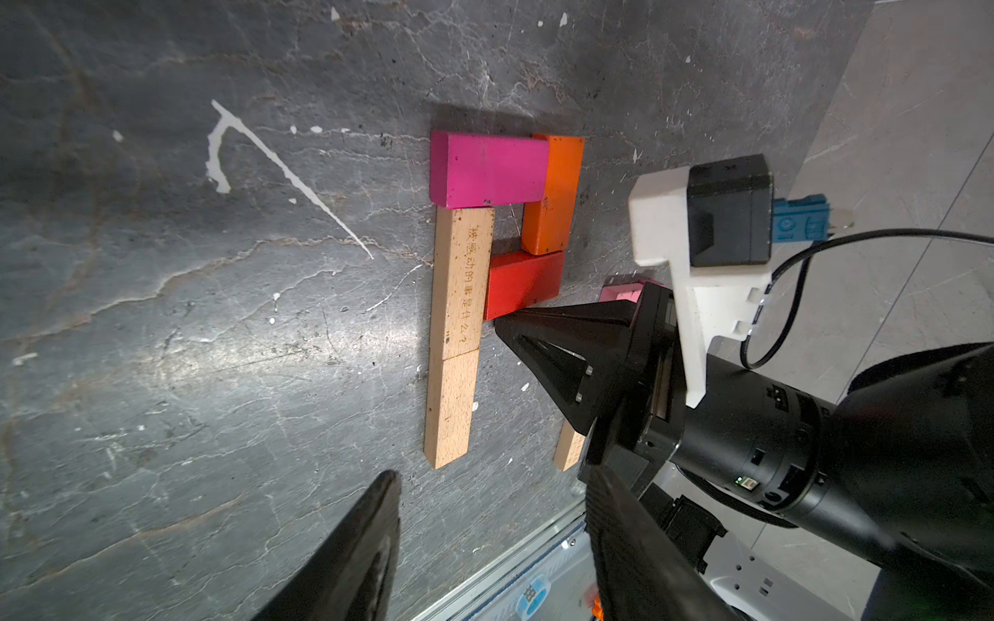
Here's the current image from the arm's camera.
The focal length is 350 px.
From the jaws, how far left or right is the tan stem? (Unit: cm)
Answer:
Best guess: 1.8 cm left.
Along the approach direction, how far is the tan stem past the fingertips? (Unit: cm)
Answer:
Around 9.3 cm to go.
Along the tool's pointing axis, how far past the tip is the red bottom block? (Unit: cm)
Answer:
12.1 cm along the approach axis.
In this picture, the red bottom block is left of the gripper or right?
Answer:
Right, judging by the image.
